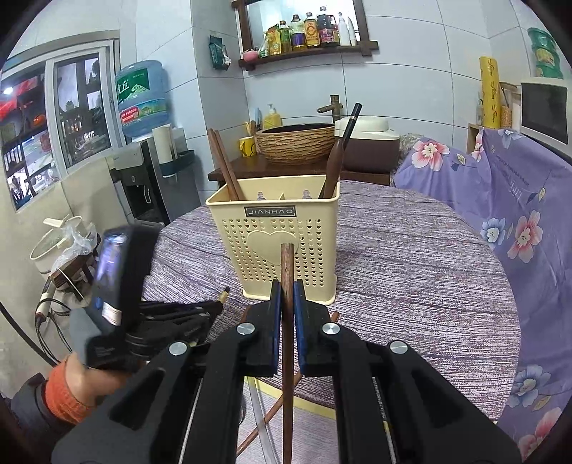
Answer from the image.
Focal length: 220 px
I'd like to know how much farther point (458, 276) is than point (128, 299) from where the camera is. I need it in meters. 0.140 metres
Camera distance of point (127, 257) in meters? 0.124 metres
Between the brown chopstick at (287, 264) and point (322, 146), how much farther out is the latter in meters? 0.687 metres
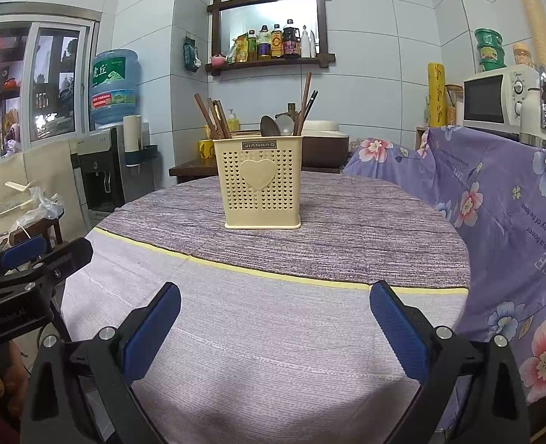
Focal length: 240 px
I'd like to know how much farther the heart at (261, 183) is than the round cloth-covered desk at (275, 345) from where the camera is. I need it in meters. 0.185 metres
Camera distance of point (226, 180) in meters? 0.375 metres
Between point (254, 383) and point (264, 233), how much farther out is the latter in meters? 0.238 metres
